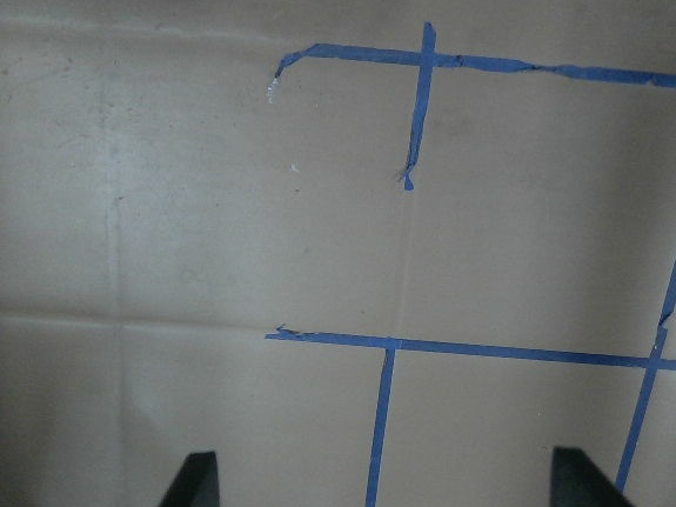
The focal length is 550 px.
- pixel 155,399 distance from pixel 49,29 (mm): 323
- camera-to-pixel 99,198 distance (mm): 458
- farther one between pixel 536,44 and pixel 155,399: pixel 155,399
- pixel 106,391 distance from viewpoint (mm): 506
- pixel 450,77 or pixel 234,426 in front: pixel 450,77
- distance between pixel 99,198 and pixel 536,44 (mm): 372
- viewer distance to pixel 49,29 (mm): 424
